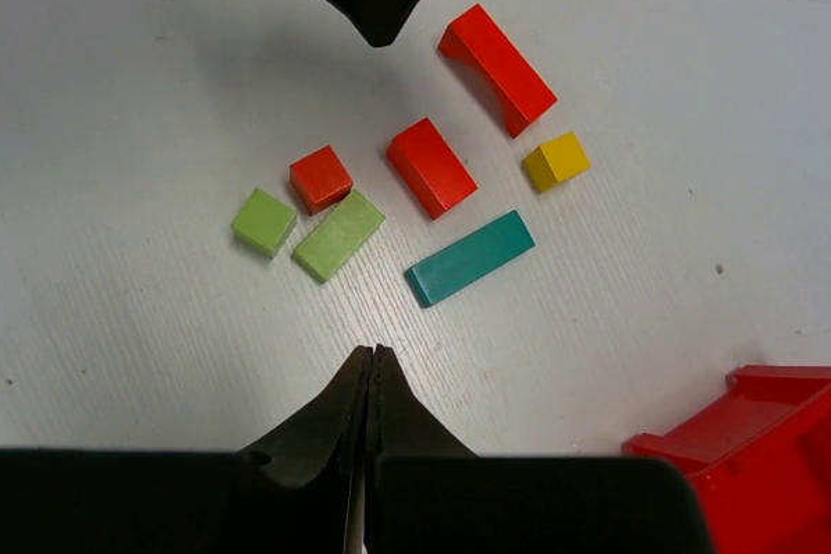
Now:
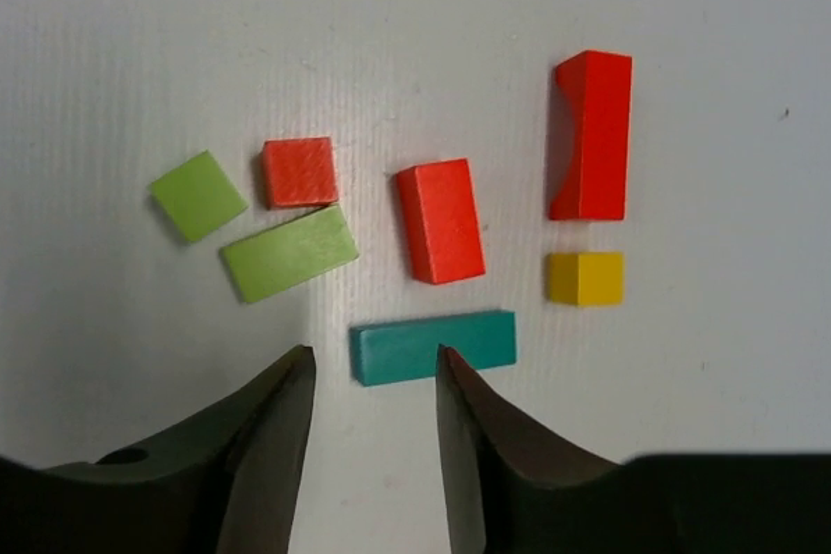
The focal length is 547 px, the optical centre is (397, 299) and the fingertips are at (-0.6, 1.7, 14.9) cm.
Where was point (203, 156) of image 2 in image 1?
[256, 191]
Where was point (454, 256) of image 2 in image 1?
[450, 186]
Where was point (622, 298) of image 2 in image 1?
[592, 162]
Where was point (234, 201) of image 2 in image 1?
[287, 213]
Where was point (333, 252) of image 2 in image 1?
[366, 221]
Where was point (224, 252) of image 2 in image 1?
[295, 254]
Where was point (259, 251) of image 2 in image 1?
[318, 242]
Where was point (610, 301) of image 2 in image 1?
[583, 168]
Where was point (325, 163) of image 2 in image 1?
[334, 162]
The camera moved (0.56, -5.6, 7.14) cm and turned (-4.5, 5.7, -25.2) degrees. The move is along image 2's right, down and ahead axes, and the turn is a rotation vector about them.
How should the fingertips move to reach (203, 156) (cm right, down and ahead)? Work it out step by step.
In image 1: (256, 191)
Lens distortion: small
With the camera's turn undone = (256, 191) rotated by (4.5, -5.7, 25.2) degrees = (267, 78)
Parallax in y = 78 - 156 = -78 px
Pixels from centre = 78 - 299 = -221 px
Depth = (focal length * move down - pixels from centre * move ahead) / parallax = (547 * (-5.6) - (-221) * 7.14) / (-78) = (-3063.2 - (-1577.94)) / (-78) = -1485.26 / (-78) = 19.0 cm
Right of the camera = (x - centre x) * depth / focal length = (203 - 397) * 19.0 / 547 = -6.7 cm
Down from the camera = (y - centre y) * depth / focal length = (156 - 299) * 19.0 / 547 = -5.0 cm
Offset = (right, down, depth) - fingertips = (-6.7, -5.0, 19.0) - (-0.6, 1.7, 14.9) = (-6.1, -6.7, 4.1) cm
If I closed now, would that point be between the fingertips? no
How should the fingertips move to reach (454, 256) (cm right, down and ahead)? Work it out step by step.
In image 1: (450, 186)
Lens distortion: small
With the camera's turn undone = (450, 186) rotated by (4.5, -5.7, 25.2) degrees = (450, 165)
Parallax in y = 165 - 256 = -91 px
Pixels from centre = 165 - 299 = -134 px
Depth = (focal length * move down - pixels from centre * move ahead) / parallax = (547 * (-5.6) - (-134) * 7.14) / (-91) = (-3063.2 - (-956.76)) / (-91) = -2106.44 / (-91) = 23.1 cm
Right of the camera = (x - centre x) * depth / focal length = (454 - 397) * 23.1 / 547 = 2.4 cm
Down from the camera = (y - centre y) * depth / focal length = (256 - 299) * 23.1 / 547 = -1.8 cm
Offset = (right, down, depth) - fingertips = (2.4, -1.8, 23.1) - (-0.6, 1.7, 14.9) = (3.0, -3.5, 8.2) cm
If I closed now, would that point be between the fingertips? no
